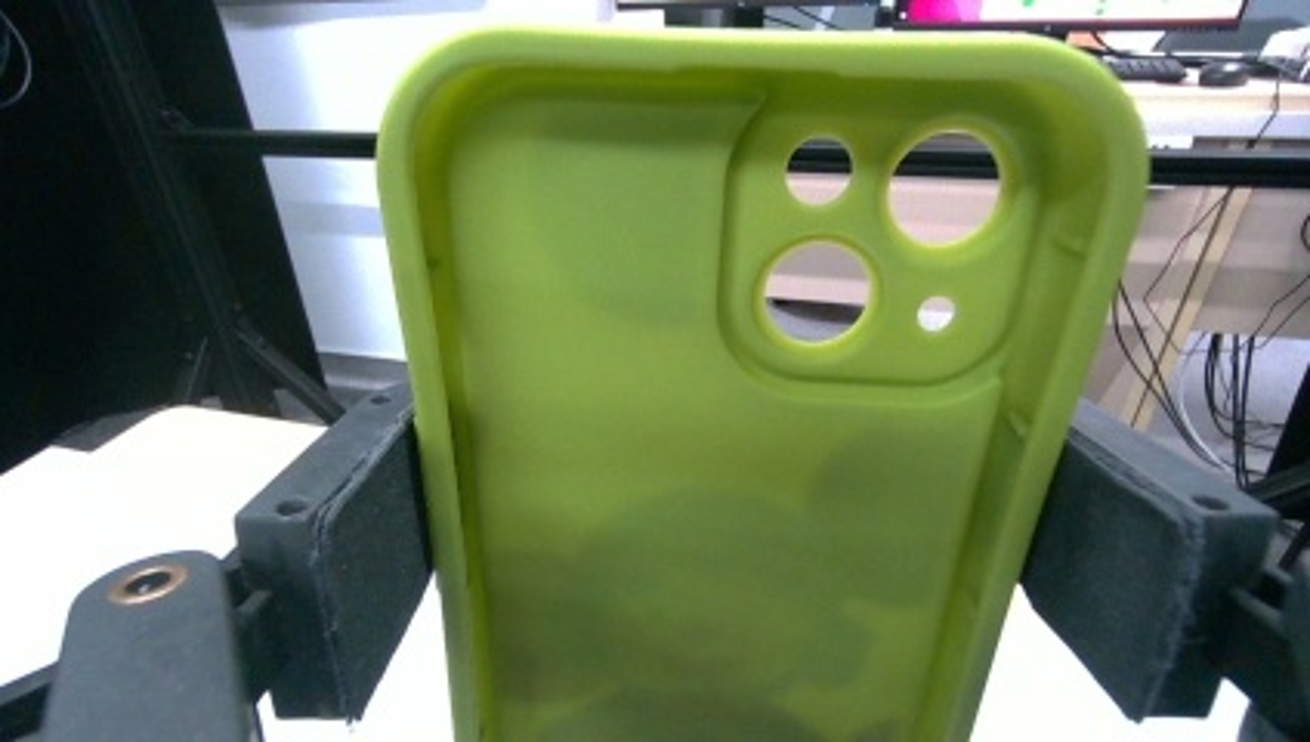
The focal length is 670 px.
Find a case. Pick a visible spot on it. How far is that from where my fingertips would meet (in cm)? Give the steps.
Where the fingertips would meet: at (706, 409), depth ≈ 11.2 cm
Case: at (727, 465), depth ≈ 8.1 cm
Ahead = object depth - fingertip depth = 8.1 - 11.2 = -3.1 cm
Right of the fingertips ≈ 0.0 cm
Down from the fingertips ≈ 0.5 cm
Total distance = √(ahead² + right² + down²) = √((-3.1)² + 0.0² + 0.5²) = 3.1 cm
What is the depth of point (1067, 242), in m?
0.067
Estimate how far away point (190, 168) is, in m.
1.270
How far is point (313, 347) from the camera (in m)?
1.575
